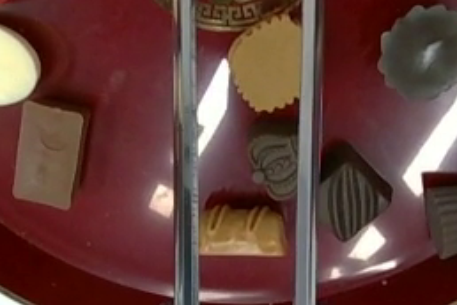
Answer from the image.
<question>Printing this photo line by line beginning at the top, would the metal tweezers near (186, 295) start printing earlier than the chocolate near (52, 135)?
[1] yes
[2] no</question>
<answer>2</answer>
<question>Looking from the camera, should the label 'the metal tweezers near (186, 295) is on the right of the chocolate near (52, 135)' be rejected?
[1] yes
[2] no</question>
<answer>2</answer>
<question>A helper must lay a rope straight from the camera to one object. Which requires the longest rope, the chocolate near (52, 135) or the metal tweezers near (186, 295)?
[1] the metal tweezers
[2] the chocolate</question>
<answer>2</answer>
<question>After mirroring the image horizontally, which of the two has the smaller x coordinate, the metal tweezers near (186, 295) or the chocolate near (52, 135)?
[1] the chocolate
[2] the metal tweezers</question>
<answer>2</answer>
<question>After exchanging the positions of the chocolate near (52, 135) and the metal tweezers near (186, 295), would the camera see the metal tweezers near (186, 295) as the more distant of the two?
[1] no
[2] yes</question>
<answer>2</answer>
